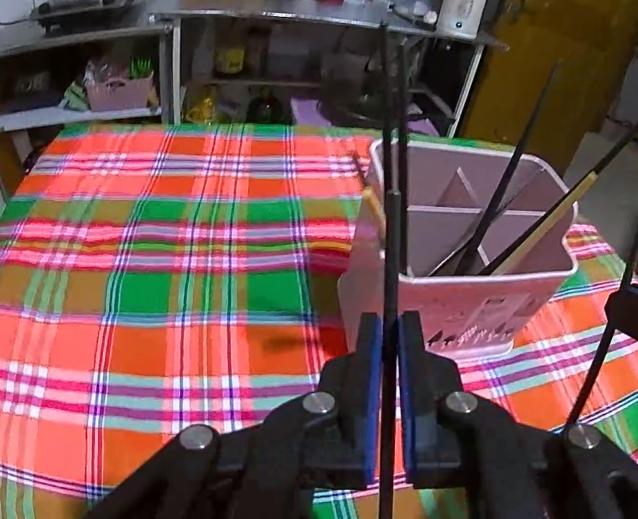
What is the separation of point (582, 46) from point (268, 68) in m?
1.356

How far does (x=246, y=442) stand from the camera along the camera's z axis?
7.4 centimetres

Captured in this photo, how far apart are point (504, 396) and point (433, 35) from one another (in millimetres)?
1127

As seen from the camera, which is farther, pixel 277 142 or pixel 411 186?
pixel 277 142

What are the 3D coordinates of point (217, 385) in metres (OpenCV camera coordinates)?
(-0.073, 0.088, 0.265)

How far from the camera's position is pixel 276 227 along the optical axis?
0.377m

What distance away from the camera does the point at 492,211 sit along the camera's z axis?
0.775 feet

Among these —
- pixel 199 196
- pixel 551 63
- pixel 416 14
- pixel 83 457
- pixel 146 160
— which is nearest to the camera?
pixel 83 457

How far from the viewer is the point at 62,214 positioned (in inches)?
13.96

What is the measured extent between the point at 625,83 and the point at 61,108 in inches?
153.43

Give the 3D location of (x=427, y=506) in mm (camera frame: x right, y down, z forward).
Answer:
(63, 166, 220)

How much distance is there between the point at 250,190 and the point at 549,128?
1737mm

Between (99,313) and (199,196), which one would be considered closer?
(99,313)

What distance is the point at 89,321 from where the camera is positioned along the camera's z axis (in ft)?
0.917

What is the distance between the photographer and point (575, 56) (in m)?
1.308

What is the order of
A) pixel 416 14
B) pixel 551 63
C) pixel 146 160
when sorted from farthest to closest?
pixel 551 63 > pixel 416 14 > pixel 146 160

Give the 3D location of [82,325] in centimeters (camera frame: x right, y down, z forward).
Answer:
(-19.2, 5.6, 27.6)

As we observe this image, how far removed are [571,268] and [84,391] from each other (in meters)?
0.361

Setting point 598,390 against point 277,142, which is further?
point 277,142

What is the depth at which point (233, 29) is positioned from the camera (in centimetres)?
124.2

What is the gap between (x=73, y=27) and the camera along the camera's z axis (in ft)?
2.749

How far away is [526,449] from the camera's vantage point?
0.207ft

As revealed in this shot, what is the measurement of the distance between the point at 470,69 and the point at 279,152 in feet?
3.484
